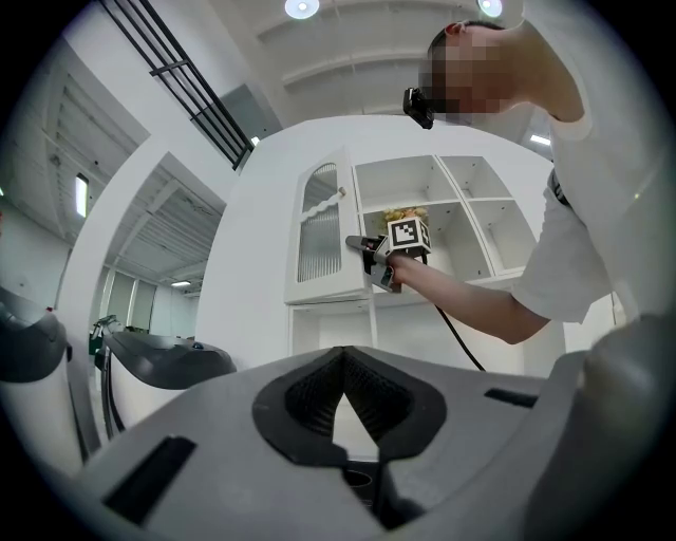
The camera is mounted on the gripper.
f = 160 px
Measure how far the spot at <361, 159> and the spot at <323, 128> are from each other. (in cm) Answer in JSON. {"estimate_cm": 93.6}
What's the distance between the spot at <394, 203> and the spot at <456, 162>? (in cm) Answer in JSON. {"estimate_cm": 40.4}
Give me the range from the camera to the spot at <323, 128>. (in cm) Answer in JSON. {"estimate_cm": 146.6}
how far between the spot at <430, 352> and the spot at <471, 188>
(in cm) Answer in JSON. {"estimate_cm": 93.2}
